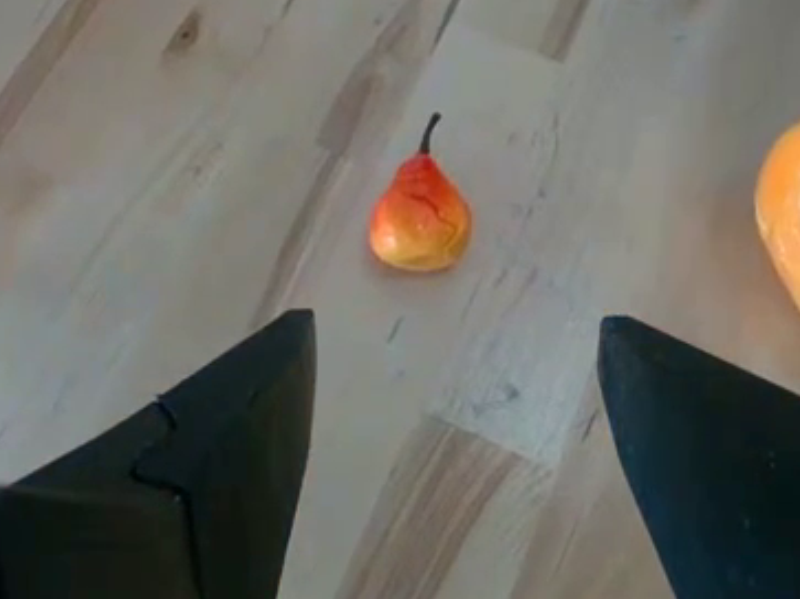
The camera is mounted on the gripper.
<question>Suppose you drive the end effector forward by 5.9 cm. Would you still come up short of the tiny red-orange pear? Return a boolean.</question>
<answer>true</answer>
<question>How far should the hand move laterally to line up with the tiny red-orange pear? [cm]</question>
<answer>0.3 cm left</answer>
